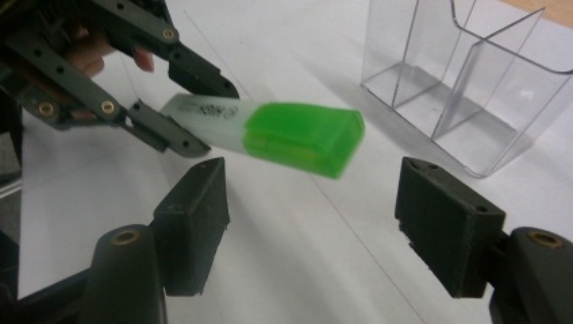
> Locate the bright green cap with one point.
302,138
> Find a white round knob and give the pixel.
No white round knob in view.
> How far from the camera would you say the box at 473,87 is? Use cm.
16.4 centimeters.
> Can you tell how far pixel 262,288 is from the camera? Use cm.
17.0 centimeters.
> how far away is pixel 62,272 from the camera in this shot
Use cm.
18.8 centimeters.
